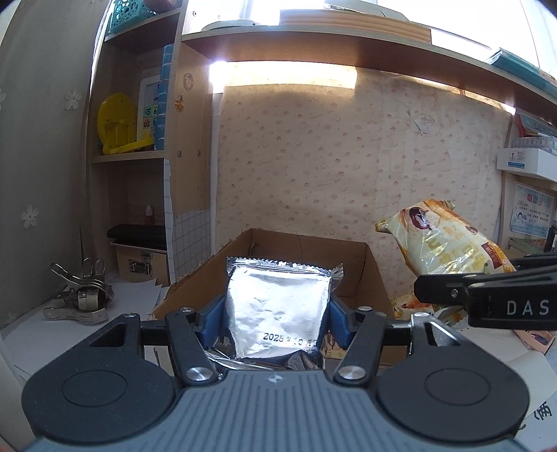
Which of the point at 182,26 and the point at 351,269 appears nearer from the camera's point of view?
the point at 182,26

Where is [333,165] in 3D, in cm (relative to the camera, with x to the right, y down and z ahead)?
(9.9, -11.9, 42.3)

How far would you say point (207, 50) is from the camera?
0.34 m

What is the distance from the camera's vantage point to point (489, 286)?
0.279 ft

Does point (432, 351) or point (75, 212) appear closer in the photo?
point (432, 351)

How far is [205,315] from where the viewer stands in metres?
0.10

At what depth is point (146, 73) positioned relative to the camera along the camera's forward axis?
421 millimetres

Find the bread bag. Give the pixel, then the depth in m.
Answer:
[449,243], 0.146 m

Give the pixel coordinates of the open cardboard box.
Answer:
[374, 275]

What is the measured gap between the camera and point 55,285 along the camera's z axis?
33.1cm

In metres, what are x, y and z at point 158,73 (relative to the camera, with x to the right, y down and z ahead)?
(-0.237, -0.332, 0.416)

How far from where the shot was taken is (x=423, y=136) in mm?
370

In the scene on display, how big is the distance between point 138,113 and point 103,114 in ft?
0.33

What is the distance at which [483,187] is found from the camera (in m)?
0.36

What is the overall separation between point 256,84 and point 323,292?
41.5 centimetres

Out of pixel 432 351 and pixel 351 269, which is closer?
pixel 432 351

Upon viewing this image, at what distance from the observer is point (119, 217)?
487 mm

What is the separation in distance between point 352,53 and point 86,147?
48.6cm

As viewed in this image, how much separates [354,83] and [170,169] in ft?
1.08

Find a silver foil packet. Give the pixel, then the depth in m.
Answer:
(279, 306), 0.126 m
